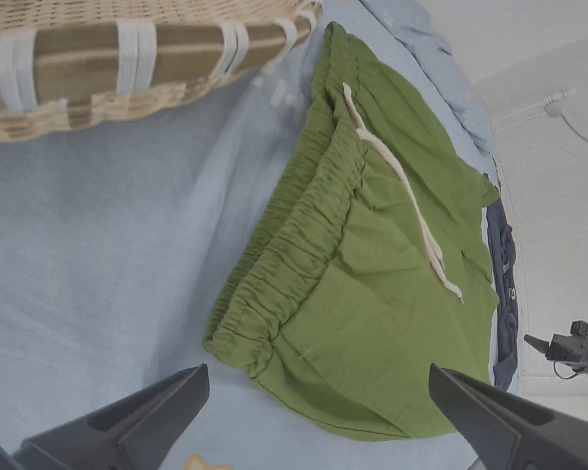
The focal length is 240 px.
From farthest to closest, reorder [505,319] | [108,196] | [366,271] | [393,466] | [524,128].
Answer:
[524,128], [505,319], [393,466], [366,271], [108,196]

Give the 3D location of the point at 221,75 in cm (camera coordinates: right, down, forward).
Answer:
(-2.4, -5.2, 6.9)

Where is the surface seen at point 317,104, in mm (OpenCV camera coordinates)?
(16, -98, 168)

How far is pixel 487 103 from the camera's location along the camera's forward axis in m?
1.152

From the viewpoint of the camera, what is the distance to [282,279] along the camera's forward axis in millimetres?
111

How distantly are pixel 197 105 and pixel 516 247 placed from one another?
1.173 meters

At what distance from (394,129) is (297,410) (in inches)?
9.45

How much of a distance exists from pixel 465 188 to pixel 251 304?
0.270 metres

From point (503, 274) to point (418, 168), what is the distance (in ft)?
1.920

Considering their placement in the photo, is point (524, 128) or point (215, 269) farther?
point (524, 128)

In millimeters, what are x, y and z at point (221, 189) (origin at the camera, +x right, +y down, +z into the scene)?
(-39, -25, 127)

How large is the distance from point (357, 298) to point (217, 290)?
7.1cm

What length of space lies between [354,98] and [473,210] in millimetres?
213

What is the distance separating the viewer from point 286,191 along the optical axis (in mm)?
136

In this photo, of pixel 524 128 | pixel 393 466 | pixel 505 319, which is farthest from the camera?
pixel 524 128

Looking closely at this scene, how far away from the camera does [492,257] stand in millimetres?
493

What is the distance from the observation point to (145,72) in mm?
48

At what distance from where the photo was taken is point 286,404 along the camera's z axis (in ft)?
0.359

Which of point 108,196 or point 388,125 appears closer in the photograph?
point 108,196

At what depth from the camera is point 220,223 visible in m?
0.123

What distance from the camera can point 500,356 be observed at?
392 millimetres

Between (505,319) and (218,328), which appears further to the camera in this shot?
(505,319)

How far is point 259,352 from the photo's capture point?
0.105 m
